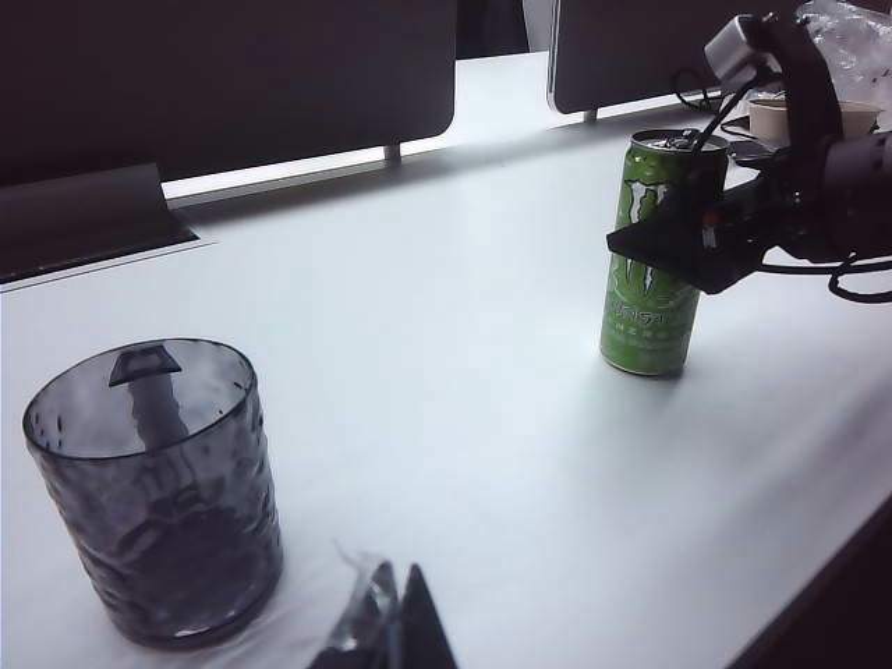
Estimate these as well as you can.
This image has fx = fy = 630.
the cup z distance from camera (cm): 21
remaining stroke from the jaw tips to the can (cm): 28
the can left or right of hand: right
